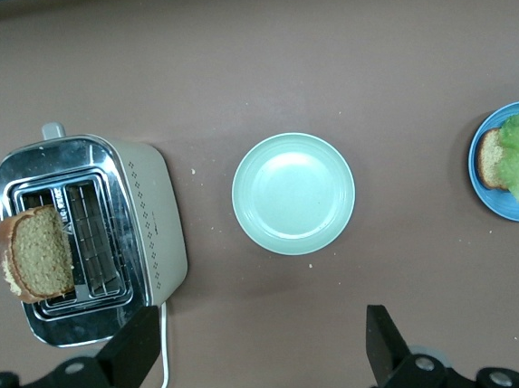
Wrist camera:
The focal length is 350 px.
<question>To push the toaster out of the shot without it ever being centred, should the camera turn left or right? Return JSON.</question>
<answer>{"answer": "right"}</answer>
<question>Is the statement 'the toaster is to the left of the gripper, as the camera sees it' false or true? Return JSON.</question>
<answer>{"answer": "true"}</answer>
